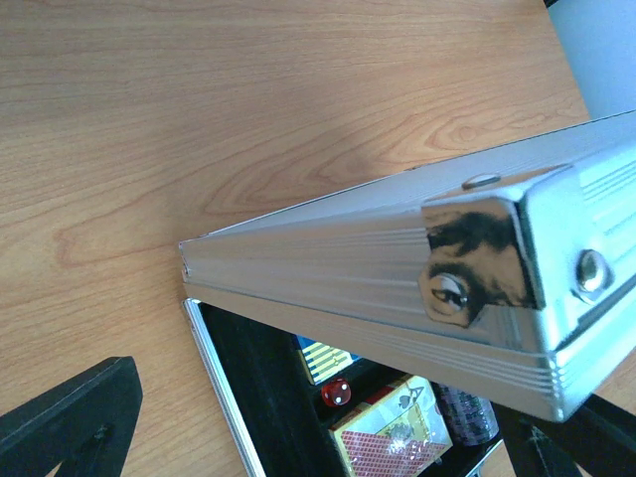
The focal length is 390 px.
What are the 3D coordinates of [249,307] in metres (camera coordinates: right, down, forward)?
(-0.023, 0.024, 0.139)

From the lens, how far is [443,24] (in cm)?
44.9

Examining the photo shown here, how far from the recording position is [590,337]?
0.174 feet

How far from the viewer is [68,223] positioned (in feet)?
0.752

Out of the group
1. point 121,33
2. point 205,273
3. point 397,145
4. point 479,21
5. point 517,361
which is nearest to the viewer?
point 517,361

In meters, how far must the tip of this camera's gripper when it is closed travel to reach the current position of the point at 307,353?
0.171

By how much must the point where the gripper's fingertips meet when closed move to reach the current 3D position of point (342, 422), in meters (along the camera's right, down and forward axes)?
(0.018, 0.090, 0.168)

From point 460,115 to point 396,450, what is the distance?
0.343 m

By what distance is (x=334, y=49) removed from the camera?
1.176ft

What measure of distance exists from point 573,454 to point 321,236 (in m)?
0.062

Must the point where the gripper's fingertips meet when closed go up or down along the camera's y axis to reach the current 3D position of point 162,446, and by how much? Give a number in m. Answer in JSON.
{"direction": "down", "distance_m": 0.089}

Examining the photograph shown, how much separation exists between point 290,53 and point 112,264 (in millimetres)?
226

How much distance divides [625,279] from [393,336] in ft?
0.126

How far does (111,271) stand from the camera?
236mm

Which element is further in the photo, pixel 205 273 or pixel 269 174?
pixel 269 174

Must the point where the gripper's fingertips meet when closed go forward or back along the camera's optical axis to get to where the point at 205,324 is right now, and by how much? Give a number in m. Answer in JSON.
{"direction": "forward", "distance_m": 0.140}

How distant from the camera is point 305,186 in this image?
1.032 feet

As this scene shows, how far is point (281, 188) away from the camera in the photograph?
30.4 centimetres

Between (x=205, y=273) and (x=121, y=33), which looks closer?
(x=205, y=273)

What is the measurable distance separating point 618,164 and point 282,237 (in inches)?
2.80

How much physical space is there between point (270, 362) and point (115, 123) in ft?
0.620

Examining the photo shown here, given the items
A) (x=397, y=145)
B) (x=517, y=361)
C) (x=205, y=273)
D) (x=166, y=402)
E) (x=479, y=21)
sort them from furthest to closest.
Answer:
(x=479, y=21), (x=397, y=145), (x=166, y=402), (x=205, y=273), (x=517, y=361)

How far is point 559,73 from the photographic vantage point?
563 millimetres

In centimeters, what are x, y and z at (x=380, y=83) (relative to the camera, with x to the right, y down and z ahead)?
(6.4, -15.3, 37.8)

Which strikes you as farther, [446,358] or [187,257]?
[187,257]

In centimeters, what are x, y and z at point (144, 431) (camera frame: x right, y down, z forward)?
(-10.0, 11.3, 22.7)

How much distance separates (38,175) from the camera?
227 mm
